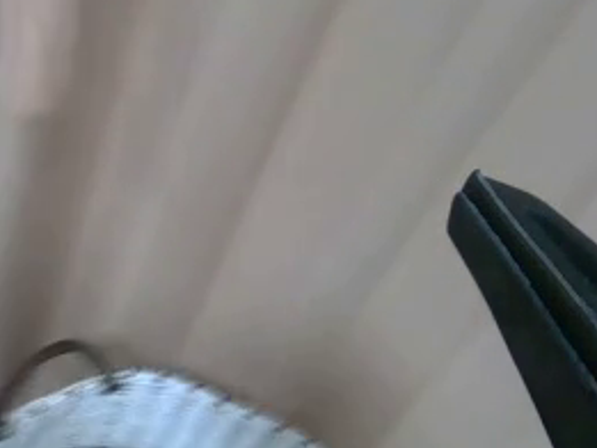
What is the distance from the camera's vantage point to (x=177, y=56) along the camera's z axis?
67.2 cm

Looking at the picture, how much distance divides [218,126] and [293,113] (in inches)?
2.84

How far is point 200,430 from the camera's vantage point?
83.5cm

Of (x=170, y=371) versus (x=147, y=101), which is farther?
(x=170, y=371)

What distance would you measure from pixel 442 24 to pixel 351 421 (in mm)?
564

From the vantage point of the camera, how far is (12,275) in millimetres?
878

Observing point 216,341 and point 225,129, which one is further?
point 216,341

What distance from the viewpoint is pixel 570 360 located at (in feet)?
0.475

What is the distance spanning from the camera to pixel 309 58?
670 mm

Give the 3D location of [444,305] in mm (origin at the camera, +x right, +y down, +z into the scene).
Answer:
(154, 89, 864)

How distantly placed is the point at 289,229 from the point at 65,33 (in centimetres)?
30.6

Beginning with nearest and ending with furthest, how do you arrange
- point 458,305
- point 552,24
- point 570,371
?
point 570,371, point 552,24, point 458,305

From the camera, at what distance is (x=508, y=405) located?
0.986 metres

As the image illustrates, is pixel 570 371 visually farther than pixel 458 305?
No

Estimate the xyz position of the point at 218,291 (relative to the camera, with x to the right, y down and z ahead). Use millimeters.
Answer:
(-94, 78, 860)

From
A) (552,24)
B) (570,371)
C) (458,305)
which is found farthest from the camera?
(458,305)

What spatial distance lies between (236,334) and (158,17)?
0.413 metres

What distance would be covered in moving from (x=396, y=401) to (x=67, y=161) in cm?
51.7

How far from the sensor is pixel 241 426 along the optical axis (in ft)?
2.710

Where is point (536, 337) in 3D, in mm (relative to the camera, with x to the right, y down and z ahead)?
(45, 22, 158)

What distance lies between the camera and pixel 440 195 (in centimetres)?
76.6

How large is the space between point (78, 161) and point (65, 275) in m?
0.178

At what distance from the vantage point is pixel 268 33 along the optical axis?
0.653 meters
